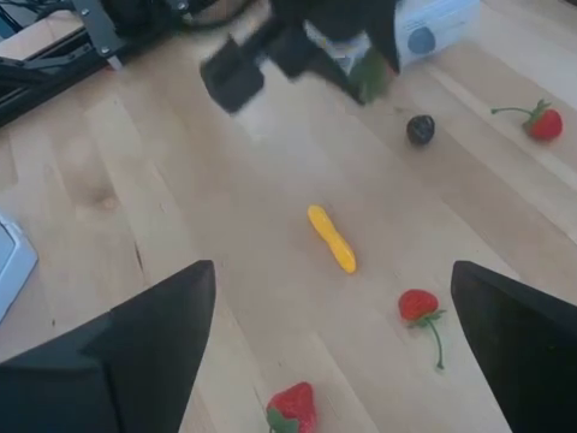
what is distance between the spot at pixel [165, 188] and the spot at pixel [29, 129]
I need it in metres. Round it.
Approximately 0.24 metres.
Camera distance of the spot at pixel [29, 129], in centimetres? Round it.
Approximately 49 centimetres.
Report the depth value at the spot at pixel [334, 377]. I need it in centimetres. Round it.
Approximately 27 centimetres.
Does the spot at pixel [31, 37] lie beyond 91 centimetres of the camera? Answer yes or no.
No.
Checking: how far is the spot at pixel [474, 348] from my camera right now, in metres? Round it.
Approximately 0.09 metres.
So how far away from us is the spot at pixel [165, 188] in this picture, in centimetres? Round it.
Approximately 39 centimetres.
